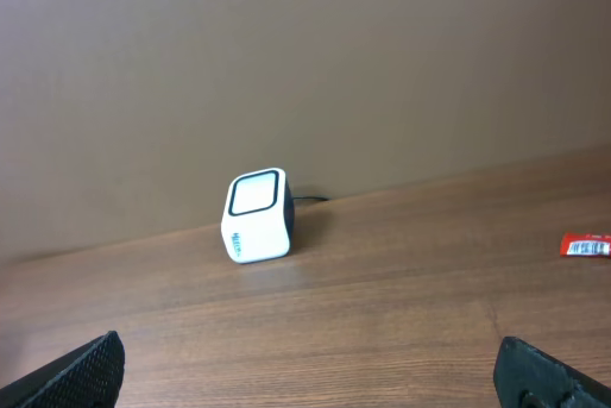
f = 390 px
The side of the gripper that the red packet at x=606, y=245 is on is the right.
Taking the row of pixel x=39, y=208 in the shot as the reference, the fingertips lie below it.
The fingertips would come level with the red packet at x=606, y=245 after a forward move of 24 centimetres.
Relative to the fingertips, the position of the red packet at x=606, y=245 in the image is higher.
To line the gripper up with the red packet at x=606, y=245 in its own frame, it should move 28 centimetres to the right and 11 centimetres down.
